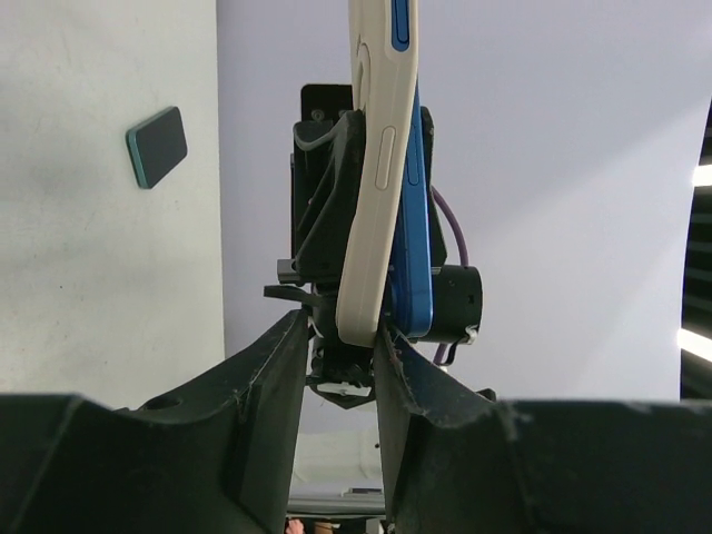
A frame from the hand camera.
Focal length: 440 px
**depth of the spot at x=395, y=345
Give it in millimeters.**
around 111 mm

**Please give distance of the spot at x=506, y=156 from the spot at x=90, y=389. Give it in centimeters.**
around 75.3 cm

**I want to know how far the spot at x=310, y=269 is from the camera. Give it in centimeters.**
around 19.6 cm

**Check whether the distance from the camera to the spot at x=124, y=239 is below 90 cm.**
yes

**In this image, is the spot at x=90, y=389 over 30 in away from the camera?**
no

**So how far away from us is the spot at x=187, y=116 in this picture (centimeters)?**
around 64.3 cm

